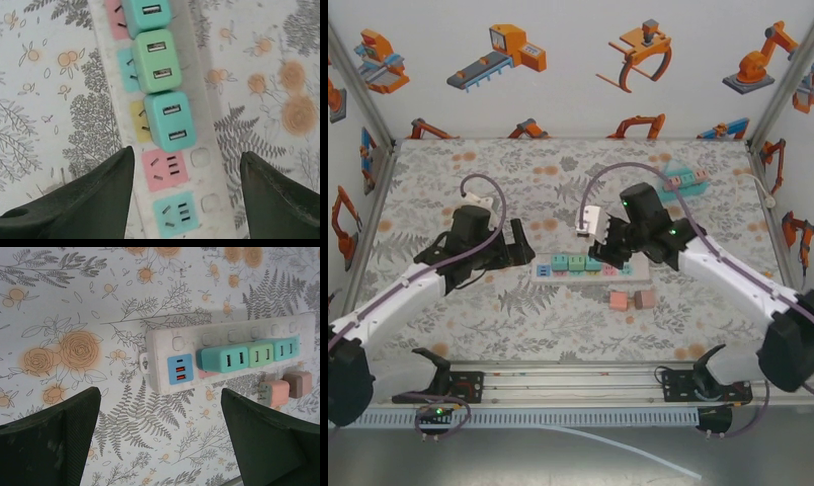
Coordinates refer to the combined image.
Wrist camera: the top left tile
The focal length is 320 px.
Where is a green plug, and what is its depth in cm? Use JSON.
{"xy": [157, 60], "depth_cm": 21.2}
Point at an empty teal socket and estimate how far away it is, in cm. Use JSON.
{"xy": [175, 215], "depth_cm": 26.8}
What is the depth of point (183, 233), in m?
0.271
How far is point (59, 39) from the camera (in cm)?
26.7
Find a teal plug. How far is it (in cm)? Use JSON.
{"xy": [146, 0], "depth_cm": 20.7}
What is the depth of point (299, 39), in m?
0.320
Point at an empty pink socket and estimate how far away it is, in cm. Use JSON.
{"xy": [166, 169], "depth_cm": 26.4}
